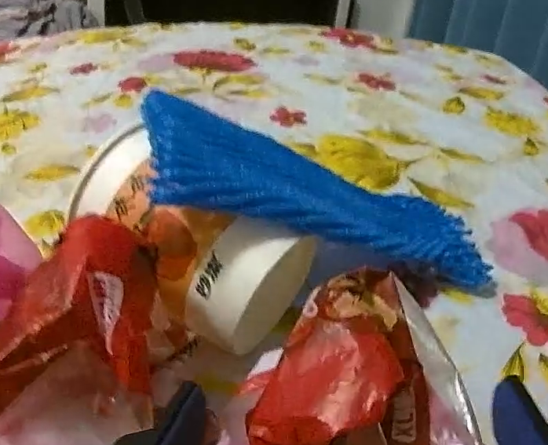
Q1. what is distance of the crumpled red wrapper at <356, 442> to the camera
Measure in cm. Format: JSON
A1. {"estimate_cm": 8.8}

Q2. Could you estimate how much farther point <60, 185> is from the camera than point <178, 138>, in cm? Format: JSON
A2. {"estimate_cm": 10.3}

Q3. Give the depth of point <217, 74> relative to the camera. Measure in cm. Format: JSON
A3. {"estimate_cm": 40.6}

